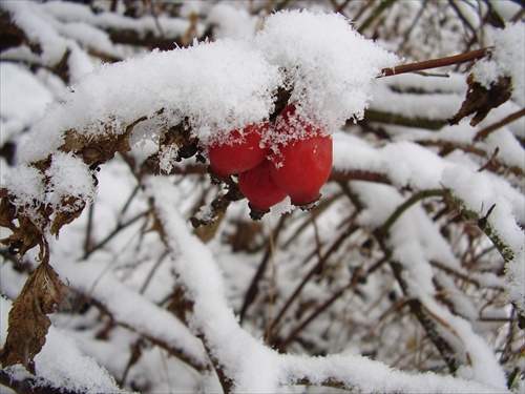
I want to know how far the red rose hip at <300, 157> is from the camera. Use inches. Roughly is fine. Just the number. Answer: 5
Range to the brown twig at <437, 62>, in inches? Roughly is fine. Just the number. Answer: 5
Range to the dried brown leaf at <482, 100>, in inches? Roughly is fine. Just the number. Answer: 5
How far from the camera would you say the cluster of red berries at <277, 166> is, in inches? Roughly is fine. Just the number. Answer: 5
